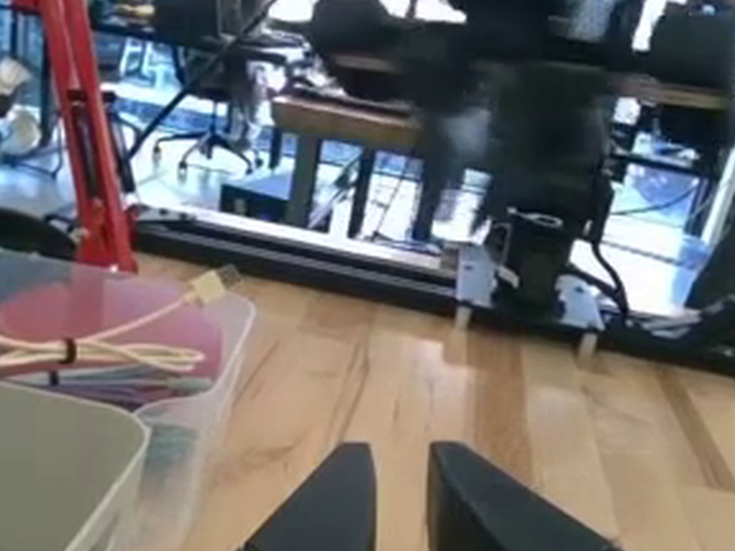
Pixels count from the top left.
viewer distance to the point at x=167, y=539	14.3 in.
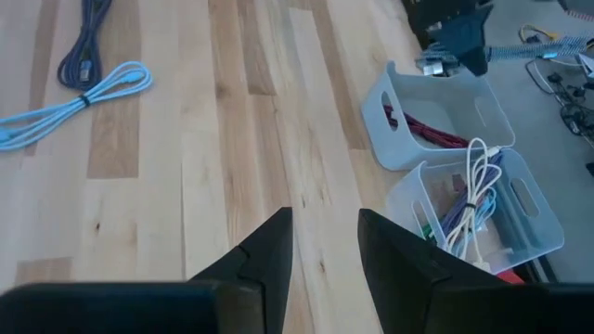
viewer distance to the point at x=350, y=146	16.6 in.
